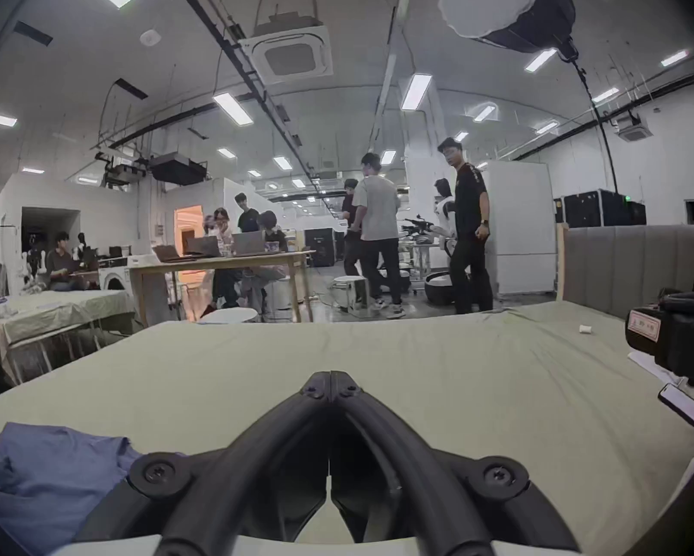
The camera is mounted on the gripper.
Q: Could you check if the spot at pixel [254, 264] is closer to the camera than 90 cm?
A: no
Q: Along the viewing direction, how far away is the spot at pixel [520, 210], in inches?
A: 101 in
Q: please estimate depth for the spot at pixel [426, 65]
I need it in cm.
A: 417 cm
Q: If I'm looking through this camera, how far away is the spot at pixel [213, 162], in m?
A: 6.85 m
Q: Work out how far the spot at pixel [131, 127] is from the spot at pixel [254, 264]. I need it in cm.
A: 724 cm
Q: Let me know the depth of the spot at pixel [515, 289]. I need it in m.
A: 2.73 m
